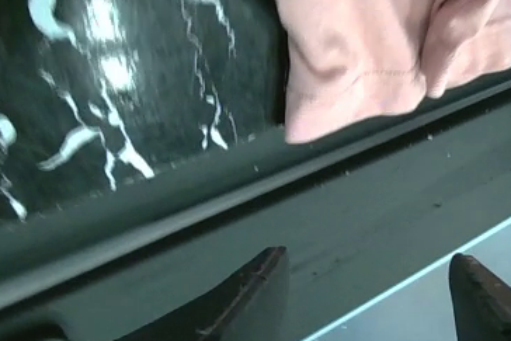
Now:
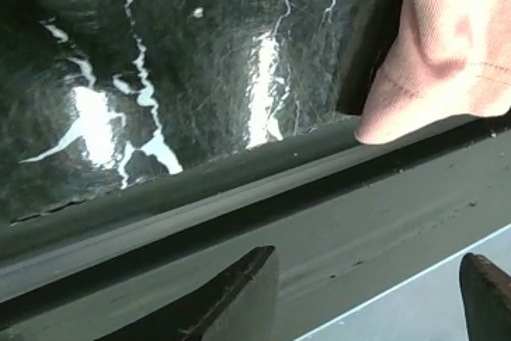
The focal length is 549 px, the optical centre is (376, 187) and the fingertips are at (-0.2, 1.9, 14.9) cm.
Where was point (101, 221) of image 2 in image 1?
[106, 215]
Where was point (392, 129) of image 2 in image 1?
[309, 130]
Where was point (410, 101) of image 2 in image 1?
[312, 103]
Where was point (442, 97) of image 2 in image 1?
[348, 102]
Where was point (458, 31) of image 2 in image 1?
[328, 45]
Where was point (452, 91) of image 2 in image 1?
[357, 96]
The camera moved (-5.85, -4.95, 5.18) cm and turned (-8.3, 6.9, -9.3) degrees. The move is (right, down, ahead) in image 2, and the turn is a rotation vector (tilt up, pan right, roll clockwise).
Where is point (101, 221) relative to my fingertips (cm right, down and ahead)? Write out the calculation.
Same point in image 1: (106, 215)
Lens distortion: small
With the camera's turn undone = (106, 215) rotated by (8.3, -6.9, 9.3) degrees = (21, 81)
Shift in y = 81 - 221 = -140 px
Pixels from centre = 81 - 187 = -106 px
Depth = (focal length * move down - pixels from centre * move ahead) / shift = (549 * (-4.95) - (-106) * 5.18) / (-140) = (-2717.55 - (-549.08)) / (-140) = -2168.47 / (-140) = 15.5 cm
Right of the camera = (x - centre x) * depth / focal length = (101 - 376) * 15.5 / 549 = -7.8 cm
Down from the camera = (y - centre y) * depth / focal length = (221 - 187) * 15.5 / 549 = 1.0 cm
From the fingertips = (right, down, depth) - fingertips = (-7.8, 1.0, 15.5) - (-0.2, 1.9, 14.9) = (-7.6, -0.9, 0.6) cm
If I closed now, would that point be between the fingertips? no
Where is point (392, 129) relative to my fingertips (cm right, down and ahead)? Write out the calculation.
Same point in image 1: (309, 130)
Lens distortion: small
With the camera's turn undone = (309, 130) rotated by (8.3, -6.9, 9.3) degrees = (255, 30)
Shift in x = 255 - 392 = -137 px
Pixels from centre = 255 - 376 = -121 px
Depth = (focal length * move right - pixels from centre * move ahead) / shift = (549 * (-5.85) - (-121) * 5.18) / (-137) = (-3211.65 - (-626.78)) / (-137) = -2584.87 / (-137) = 18.9 cm
Right of the camera = (x - centre x) * depth / focal length = (392 - 376) * 18.9 / 549 = 0.6 cm
Down from the camera = (y - centre y) * depth / focal length = (129 - 187) * 18.9 / 549 = -2.0 cm
From the fingertips = (right, down, depth) - fingertips = (0.6, -2.0, 18.9) - (-0.2, 1.9, 14.9) = (0.8, -3.9, 4.0) cm
If I closed now, would that point be between the fingertips? no
